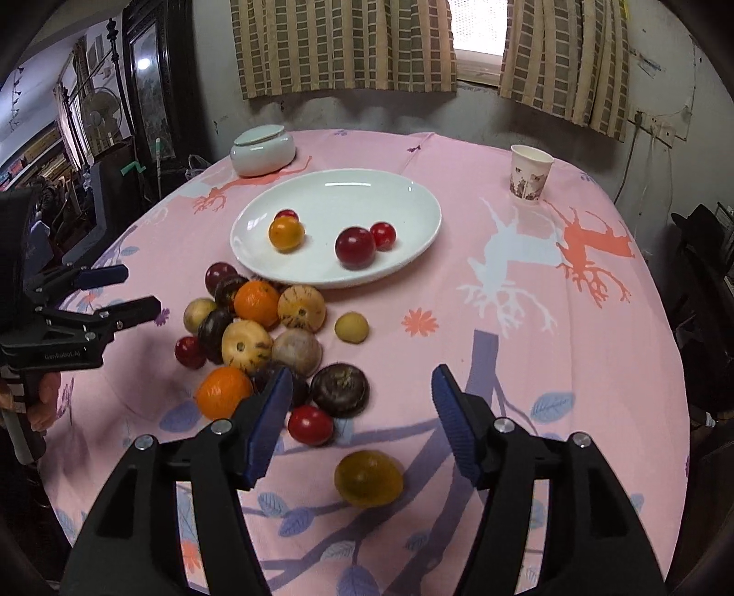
- Is the amber fruit at pixel (368,477) set back farther from the camera than the surface at (209,152)? (Y/N)
- N
- Need to know if the surface at (229,225) is further from the camera than the surface at (172,394). (Y/N)
- Y
- Which is nearest the camera out of the surface at (331,517) and the surface at (418,317)?
- the surface at (331,517)
